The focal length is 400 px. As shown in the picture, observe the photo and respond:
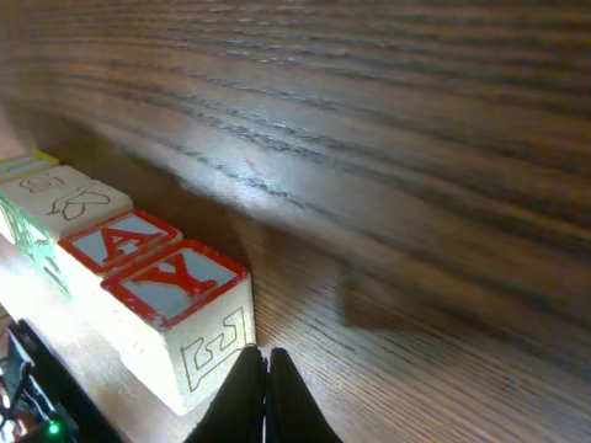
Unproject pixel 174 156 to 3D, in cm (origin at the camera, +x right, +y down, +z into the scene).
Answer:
(-3.4, -1.8, 11.0)

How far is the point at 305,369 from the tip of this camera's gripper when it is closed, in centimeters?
2.0

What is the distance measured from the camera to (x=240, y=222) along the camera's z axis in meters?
0.103

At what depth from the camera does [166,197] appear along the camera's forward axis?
0.122 metres

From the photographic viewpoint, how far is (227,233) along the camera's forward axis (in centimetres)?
10.9

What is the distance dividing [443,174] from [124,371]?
0.249 metres

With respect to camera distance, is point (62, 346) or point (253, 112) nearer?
point (253, 112)

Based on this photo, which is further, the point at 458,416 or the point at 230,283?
the point at 230,283

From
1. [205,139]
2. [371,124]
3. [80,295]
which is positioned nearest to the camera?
[371,124]

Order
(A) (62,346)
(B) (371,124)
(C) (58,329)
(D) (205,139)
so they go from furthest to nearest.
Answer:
(A) (62,346) → (C) (58,329) → (D) (205,139) → (B) (371,124)

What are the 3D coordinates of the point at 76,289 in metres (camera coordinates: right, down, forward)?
(-0.070, 0.022, 0.123)

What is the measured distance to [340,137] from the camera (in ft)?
0.240

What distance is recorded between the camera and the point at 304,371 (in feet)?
0.363

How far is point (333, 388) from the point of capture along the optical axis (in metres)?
0.106

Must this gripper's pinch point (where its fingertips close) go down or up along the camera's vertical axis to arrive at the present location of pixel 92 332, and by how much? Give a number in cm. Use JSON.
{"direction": "down", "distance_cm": 4.3}

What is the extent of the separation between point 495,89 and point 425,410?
66mm

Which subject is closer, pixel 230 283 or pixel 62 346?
pixel 230 283

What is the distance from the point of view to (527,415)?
0.071m

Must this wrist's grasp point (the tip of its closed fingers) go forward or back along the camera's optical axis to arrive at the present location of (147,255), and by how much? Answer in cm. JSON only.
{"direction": "forward", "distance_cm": 1.9}

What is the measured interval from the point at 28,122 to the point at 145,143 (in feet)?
0.353

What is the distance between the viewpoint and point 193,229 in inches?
4.69

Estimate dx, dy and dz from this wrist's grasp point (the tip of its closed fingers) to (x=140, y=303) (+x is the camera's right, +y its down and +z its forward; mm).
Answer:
(-30, -14, 2)

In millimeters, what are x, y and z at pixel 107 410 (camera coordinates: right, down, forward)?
(-171, 172, 349)

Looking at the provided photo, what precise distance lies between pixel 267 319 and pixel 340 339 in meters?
0.025

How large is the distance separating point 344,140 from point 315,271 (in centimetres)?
3.2

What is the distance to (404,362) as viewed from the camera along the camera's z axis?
0.280ft
